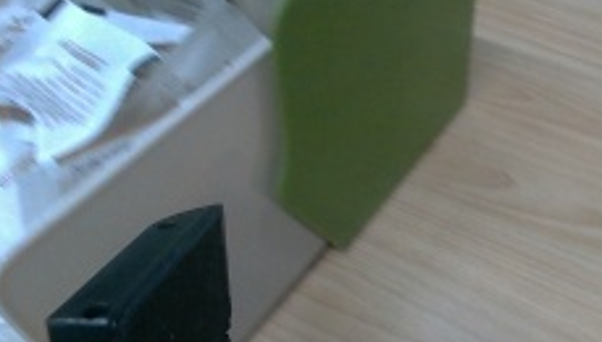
Q: What's the camera depth reading for point column 251, row 148?
[A] 18 centimeters [B] 38 centimeters [C] 82 centimeters
A: [A] 18 centimeters
Q: Straight-line distance, point column 235, row 330 to point column 251, row 148?
[A] 8 centimeters [B] 13 centimeters [C] 5 centimeters [D] 21 centimeters
A: [A] 8 centimeters
Q: Tell me if point column 442, row 172 is nearer to the camera than 60 centimeters.
[A] No [B] Yes
A: [B] Yes
